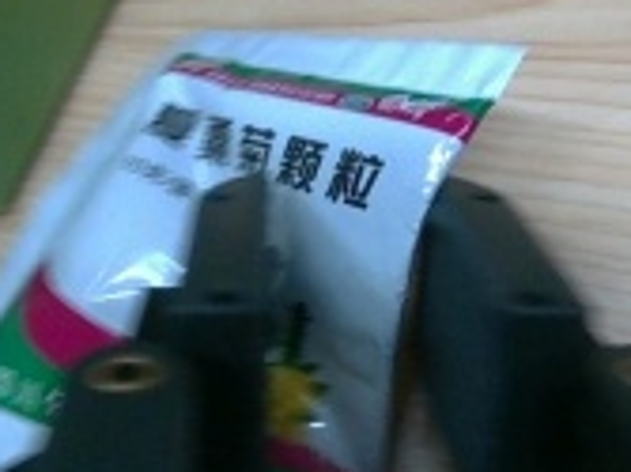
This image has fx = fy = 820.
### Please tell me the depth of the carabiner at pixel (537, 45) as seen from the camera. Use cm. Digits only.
Carabiner not visible

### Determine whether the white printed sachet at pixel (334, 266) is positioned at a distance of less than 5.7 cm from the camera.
No

